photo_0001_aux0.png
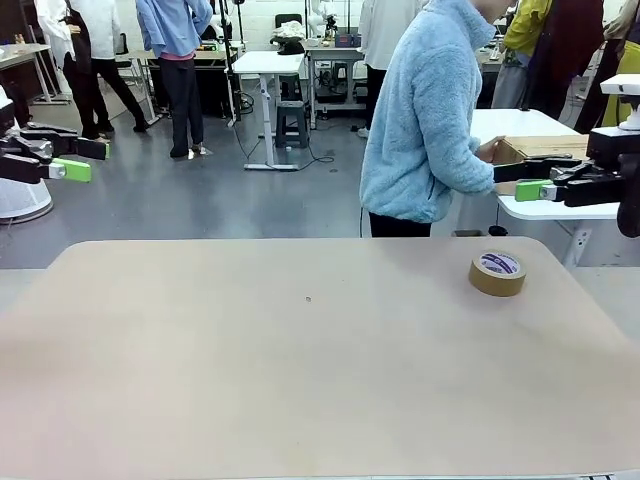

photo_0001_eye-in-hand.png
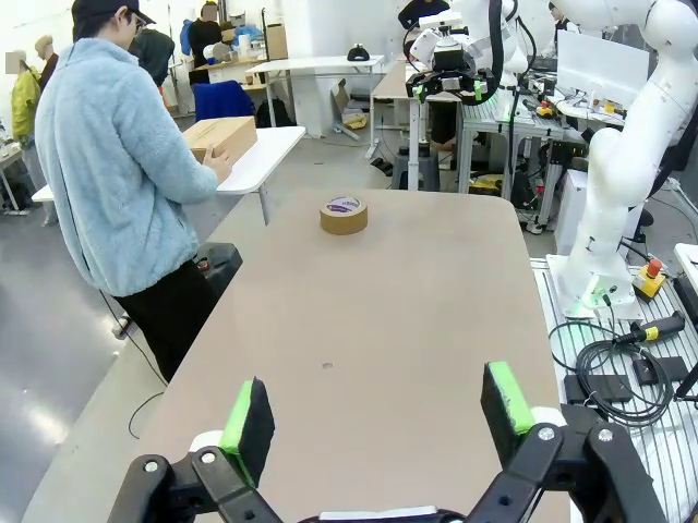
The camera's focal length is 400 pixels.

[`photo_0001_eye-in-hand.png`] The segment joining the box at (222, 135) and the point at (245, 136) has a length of 0.13 m.
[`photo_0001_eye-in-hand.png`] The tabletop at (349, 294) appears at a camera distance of 0.72 m.
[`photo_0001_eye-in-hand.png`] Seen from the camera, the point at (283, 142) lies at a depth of 1.45 m.
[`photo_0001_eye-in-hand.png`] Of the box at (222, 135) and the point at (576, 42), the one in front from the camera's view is the box at (222, 135).
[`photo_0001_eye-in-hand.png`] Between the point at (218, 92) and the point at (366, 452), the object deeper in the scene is the point at (218, 92).
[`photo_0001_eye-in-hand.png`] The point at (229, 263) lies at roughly 1.67 m from the camera.
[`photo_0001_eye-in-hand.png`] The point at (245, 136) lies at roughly 1.38 m from the camera.
